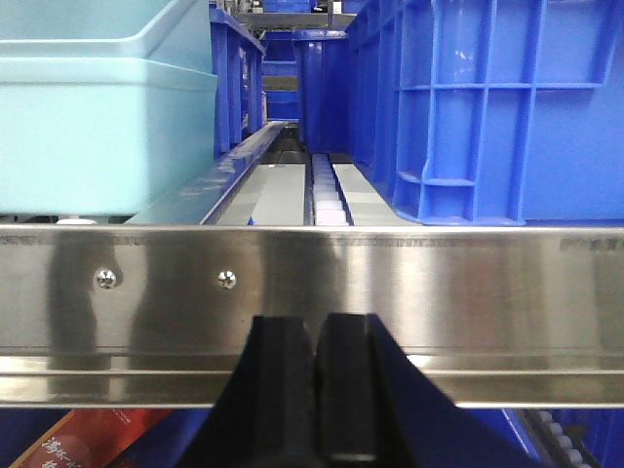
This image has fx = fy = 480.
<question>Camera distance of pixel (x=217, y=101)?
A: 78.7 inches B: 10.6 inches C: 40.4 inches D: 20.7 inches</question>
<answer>D: 20.7 inches</answer>
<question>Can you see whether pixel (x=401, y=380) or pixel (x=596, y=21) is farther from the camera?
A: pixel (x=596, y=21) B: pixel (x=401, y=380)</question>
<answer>A: pixel (x=596, y=21)</answer>
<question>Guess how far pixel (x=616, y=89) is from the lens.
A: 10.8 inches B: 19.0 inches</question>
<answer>A: 10.8 inches</answer>
